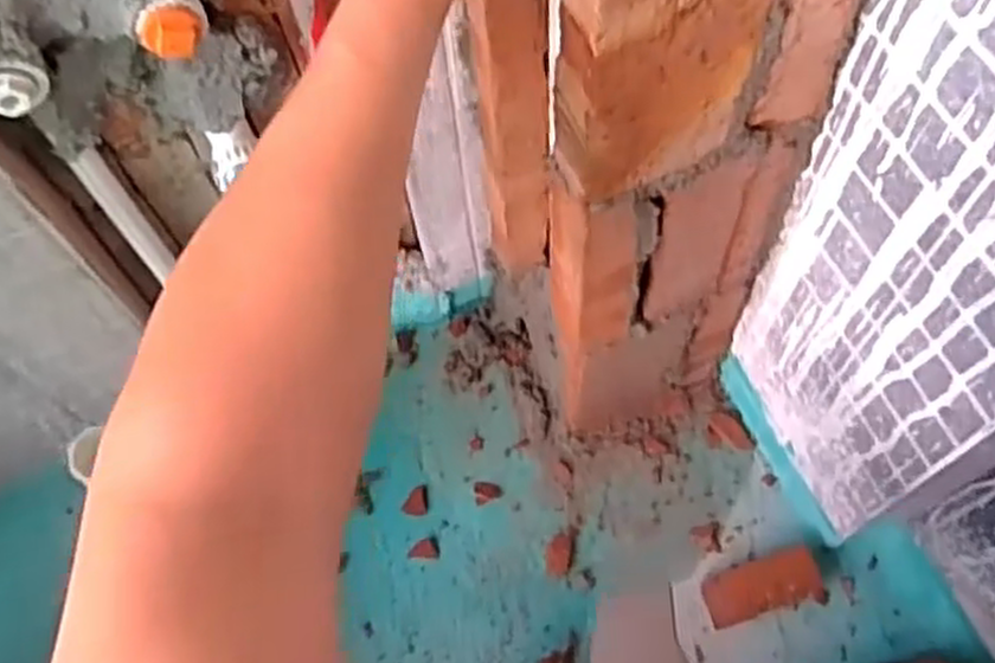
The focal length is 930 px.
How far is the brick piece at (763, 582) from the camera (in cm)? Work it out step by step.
Endpoints: (703, 604), (822, 571)
Actual size ≈ 11.8 cm
Size in the image = √((822 − 703)² + (604 − 571)²) = 123 px
Distance from the camera = focal length × actual size / size in the image = 930 × 11.8 / 123 = 89.2 cm
